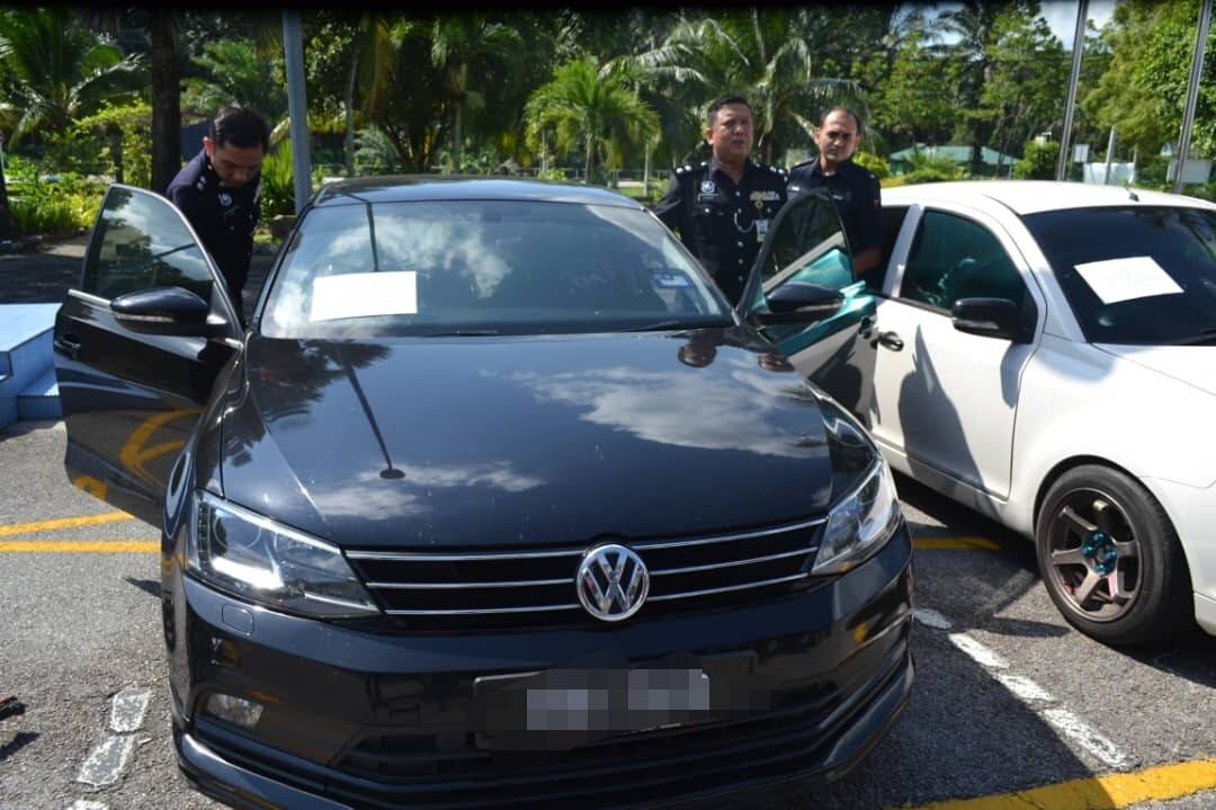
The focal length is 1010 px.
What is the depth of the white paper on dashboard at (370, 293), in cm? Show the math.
Endpoints: (310, 299), (417, 291)
Actual span ≈ 33.6 cm
Apparent span = √((417 − 310)² + (299 − 291)²) = 107 px
Distance from the camera = focal length × actual span ÷ apparent span = 1010 × 33.6 ÷ 107 = 317.2 cm
